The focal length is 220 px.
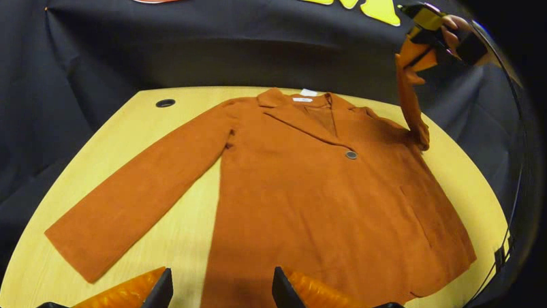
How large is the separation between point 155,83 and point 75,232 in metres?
0.575

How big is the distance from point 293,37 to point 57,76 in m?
0.716

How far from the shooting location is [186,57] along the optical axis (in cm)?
53.8

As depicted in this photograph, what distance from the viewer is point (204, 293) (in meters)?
0.159

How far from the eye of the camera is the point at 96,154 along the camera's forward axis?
12.26 inches

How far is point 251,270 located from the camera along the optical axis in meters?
0.190

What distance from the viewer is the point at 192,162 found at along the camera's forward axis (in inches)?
12.58

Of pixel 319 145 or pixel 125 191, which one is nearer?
pixel 125 191

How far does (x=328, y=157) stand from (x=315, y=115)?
178 millimetres

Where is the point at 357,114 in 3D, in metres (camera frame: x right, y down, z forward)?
(0.231, -0.124, 0.552)

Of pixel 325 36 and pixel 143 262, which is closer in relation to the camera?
pixel 143 262

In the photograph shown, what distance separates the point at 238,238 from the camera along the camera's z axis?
221mm

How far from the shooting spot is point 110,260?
0.522 feet

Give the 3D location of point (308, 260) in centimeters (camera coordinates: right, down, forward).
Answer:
(4.3, 12.7, 20.8)

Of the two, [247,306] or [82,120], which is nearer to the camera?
[247,306]

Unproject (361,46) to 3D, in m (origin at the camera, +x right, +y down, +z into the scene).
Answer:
(0.284, -0.373, 0.551)

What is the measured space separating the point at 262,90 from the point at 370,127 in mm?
322

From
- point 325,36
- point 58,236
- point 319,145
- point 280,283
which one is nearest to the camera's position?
point 280,283

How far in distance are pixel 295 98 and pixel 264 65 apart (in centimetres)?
14.3

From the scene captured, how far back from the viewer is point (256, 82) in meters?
0.630

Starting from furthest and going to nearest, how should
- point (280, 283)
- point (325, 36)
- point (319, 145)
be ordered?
point (325, 36) → point (319, 145) → point (280, 283)

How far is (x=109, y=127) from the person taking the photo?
398mm

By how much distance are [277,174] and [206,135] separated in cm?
15.7
